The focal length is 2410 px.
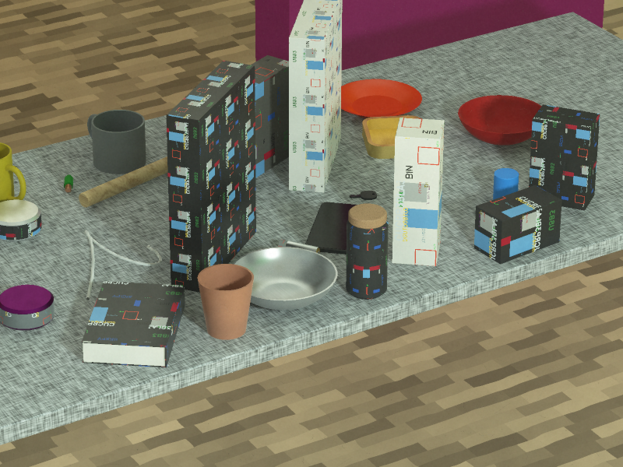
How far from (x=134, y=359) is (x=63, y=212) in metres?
0.494

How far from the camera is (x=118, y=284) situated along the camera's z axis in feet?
11.960

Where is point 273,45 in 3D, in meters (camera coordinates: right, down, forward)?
(-0.078, -0.388, 4.972)

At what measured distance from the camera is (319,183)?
3980 mm

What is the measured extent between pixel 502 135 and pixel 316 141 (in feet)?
1.147

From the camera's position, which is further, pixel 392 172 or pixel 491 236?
pixel 392 172

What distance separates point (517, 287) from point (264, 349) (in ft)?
5.256

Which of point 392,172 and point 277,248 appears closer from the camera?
point 277,248

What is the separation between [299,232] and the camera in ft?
12.687

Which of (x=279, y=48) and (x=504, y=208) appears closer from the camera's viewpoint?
(x=504, y=208)

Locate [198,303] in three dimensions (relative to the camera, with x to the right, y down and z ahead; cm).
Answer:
(-17.2, 10.7, 366.4)

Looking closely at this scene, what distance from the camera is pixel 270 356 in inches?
140.63

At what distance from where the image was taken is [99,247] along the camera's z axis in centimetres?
381.8

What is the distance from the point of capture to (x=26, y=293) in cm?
361.9

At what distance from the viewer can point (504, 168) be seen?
3943mm

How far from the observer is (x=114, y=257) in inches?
149.29

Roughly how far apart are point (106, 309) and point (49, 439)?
1.039m
